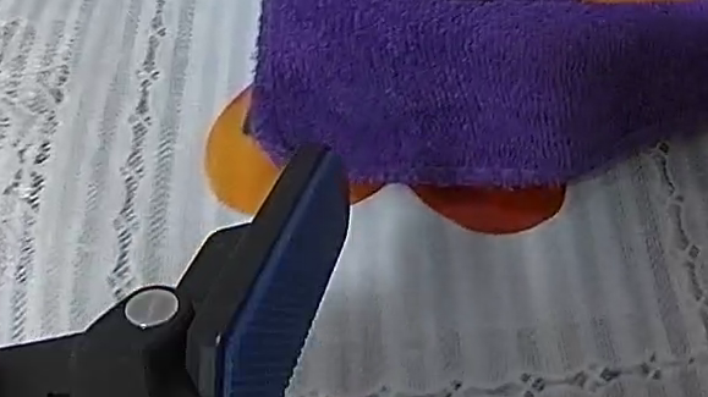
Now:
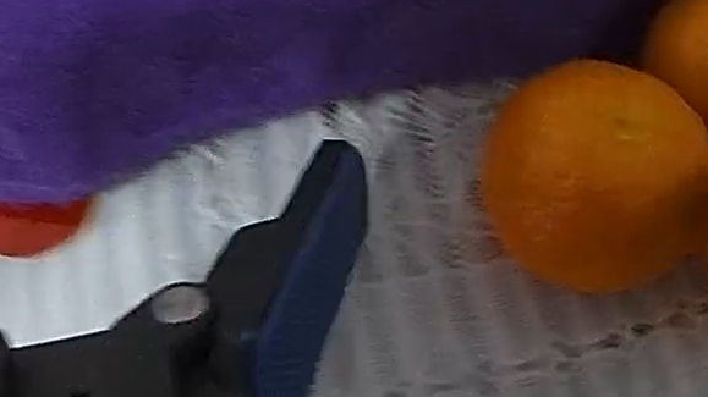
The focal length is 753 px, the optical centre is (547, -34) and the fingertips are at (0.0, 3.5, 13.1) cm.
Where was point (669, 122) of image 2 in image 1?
out of view
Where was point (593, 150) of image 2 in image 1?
out of view
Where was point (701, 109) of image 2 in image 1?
out of view
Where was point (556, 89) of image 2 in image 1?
out of view
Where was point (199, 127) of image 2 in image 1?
[662, 129]
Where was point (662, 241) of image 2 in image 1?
out of view
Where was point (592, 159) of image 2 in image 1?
out of view
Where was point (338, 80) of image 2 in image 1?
out of view
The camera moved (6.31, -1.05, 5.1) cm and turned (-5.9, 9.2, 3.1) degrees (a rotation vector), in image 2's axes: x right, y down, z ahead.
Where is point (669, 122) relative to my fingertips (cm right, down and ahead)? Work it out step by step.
In image 1: out of view, so can't triangulate
Estimated depth ≈ 12.3 cm
Right of the camera = (x - centre x) · depth / focal length = (669 - 547) · 12.3 / 753 = 2.0 cm
Down from the camera = (y - centre y) · depth / focal length = (122 - (-34)) · 12.3 / 753 = 2.5 cm
From the fingertips = (right, down, depth) - fingertips = (2.0, 2.5, 12.3) - (0.0, 3.5, 13.1) = (2.0, -1.0, -0.8) cm
Would the fingertips close on that exact spot? maybe
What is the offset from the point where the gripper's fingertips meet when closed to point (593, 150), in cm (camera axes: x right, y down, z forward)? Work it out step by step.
In image 1: out of view, so can't triangulate
Estimated depth ≈ 11.7 cm
Right of the camera = (x - centre x) · depth / focal length = (593 - 547) · 11.7 / 753 = 0.7 cm
Down from the camera = (y - centre y) · depth / focal length = (150 - (-34)) · 11.7 / 753 = 2.9 cm
From the fingertips = (right, down, depth) - fingertips = (0.7, 2.9, 11.7) - (0.0, 3.5, 13.1) = (0.7, -0.6, -1.4) cm
Would the fingertips close on that exact spot? yes
